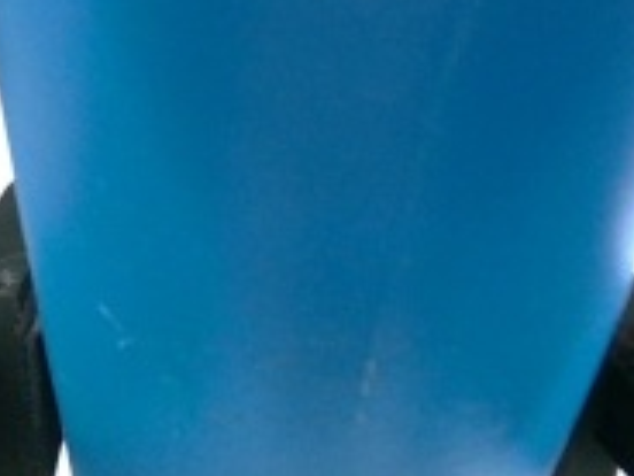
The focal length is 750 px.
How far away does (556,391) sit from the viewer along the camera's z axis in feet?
0.236

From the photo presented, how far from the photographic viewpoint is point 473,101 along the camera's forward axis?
45 mm

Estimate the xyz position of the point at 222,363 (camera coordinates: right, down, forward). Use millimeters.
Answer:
(-8, 10, 60)

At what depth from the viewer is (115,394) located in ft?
0.213

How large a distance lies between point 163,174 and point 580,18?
1.02 inches

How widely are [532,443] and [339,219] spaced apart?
3.7 centimetres

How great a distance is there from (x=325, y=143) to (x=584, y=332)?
0.106ft

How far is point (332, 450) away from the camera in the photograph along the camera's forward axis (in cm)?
6.8

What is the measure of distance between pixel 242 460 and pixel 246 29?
42mm

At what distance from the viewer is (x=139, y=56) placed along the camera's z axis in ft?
0.138

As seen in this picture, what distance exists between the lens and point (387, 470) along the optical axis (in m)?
0.071

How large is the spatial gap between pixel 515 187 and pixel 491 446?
0.031 m

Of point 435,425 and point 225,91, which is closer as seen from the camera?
point 225,91

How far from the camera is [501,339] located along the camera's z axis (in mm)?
62

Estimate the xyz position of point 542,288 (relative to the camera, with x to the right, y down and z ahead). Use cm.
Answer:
(1.6, 0.3, 5.9)

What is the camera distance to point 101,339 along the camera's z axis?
0.200 ft

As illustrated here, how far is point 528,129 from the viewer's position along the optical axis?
47 millimetres

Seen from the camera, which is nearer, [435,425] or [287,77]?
[287,77]

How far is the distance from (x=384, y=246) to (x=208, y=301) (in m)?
0.013

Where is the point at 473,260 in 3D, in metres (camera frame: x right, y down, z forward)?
(0.011, 0.001, 0.055)

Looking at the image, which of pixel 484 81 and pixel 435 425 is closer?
pixel 484 81
